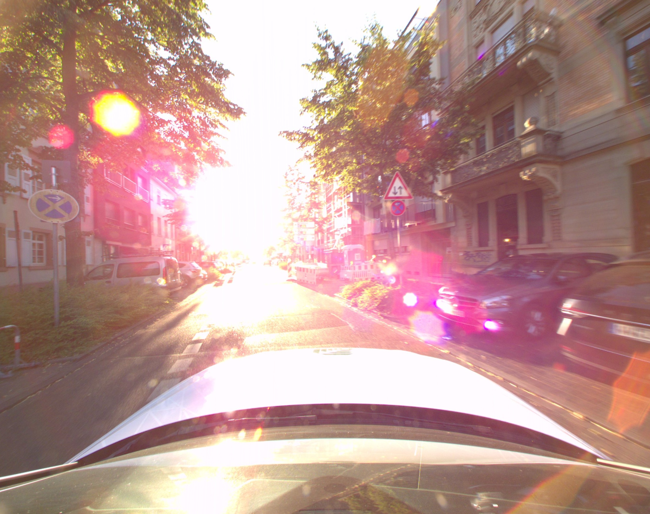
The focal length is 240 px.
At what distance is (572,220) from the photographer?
8.18m

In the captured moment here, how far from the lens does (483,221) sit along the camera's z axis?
37.7ft

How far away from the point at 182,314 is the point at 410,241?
13.8m

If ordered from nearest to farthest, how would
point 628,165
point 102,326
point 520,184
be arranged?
1. point 102,326
2. point 628,165
3. point 520,184

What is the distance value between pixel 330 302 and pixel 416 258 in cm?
961

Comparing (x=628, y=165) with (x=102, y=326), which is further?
(x=628, y=165)

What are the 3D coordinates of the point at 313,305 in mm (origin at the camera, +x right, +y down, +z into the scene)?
(-520, 1623, 8069)

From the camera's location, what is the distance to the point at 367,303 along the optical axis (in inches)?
278

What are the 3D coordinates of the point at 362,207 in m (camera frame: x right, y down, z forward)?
(3.11, -4.37, 22.65)

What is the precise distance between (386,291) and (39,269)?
53.5ft

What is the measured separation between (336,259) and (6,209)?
1644 cm

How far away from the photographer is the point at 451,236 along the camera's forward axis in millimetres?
13158

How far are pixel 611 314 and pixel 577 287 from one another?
0.47m

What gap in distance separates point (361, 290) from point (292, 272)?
386 inches

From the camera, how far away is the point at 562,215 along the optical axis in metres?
8.41

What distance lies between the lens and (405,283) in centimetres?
798

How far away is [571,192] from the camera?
8.16m

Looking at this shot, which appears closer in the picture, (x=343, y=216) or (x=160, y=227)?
(x=343, y=216)

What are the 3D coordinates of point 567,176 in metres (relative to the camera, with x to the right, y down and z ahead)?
(8.08, -2.64, 8.24)

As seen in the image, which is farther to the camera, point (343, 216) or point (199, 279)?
point (343, 216)

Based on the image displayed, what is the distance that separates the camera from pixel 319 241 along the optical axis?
130 feet

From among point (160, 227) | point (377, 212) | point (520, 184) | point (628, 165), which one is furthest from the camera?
point (160, 227)

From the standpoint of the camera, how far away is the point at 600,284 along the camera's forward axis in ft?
8.52
